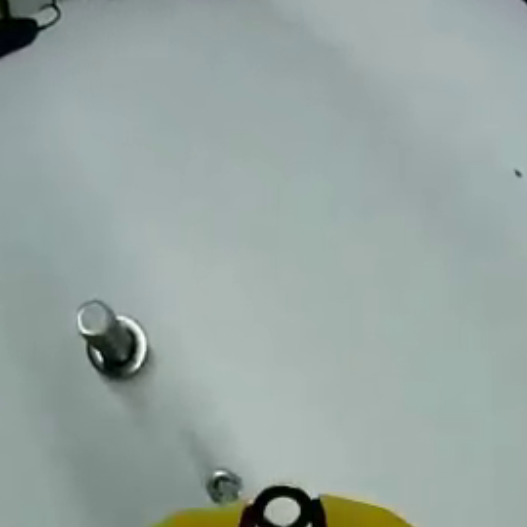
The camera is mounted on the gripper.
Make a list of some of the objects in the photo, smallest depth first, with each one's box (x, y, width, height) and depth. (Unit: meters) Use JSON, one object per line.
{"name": "metal bolt", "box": [76, 301, 72, 78], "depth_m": 0.204}
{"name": "metal bolt", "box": [205, 468, 39, 36], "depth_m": 0.224}

